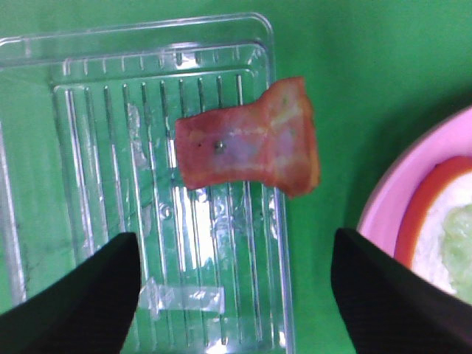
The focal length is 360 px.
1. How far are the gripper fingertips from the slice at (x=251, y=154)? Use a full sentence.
The Euclidean distance from the gripper fingertips to the slice at (x=251, y=154) is 9.5 cm.
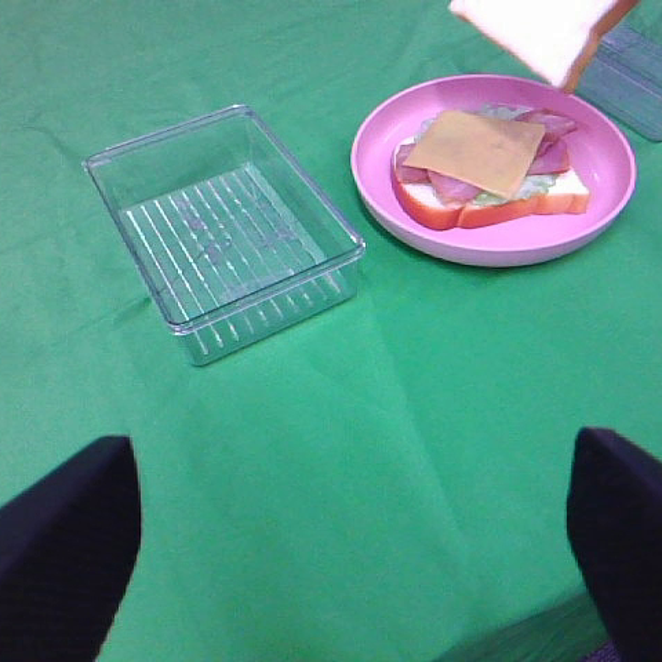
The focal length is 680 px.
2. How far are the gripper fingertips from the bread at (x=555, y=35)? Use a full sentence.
The Euclidean distance from the gripper fingertips to the bread at (x=555, y=35) is 37.4 cm.
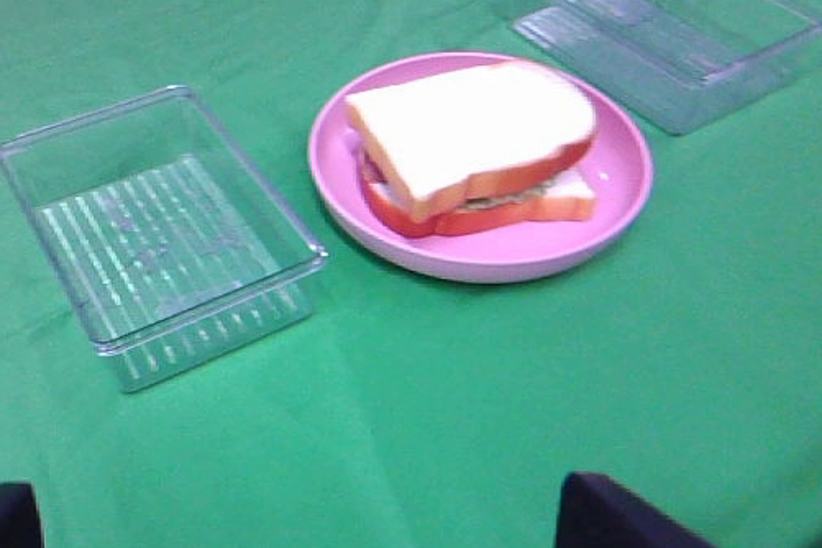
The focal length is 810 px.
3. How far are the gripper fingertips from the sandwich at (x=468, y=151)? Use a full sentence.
The Euclidean distance from the gripper fingertips to the sandwich at (x=468, y=151) is 39.4 cm.
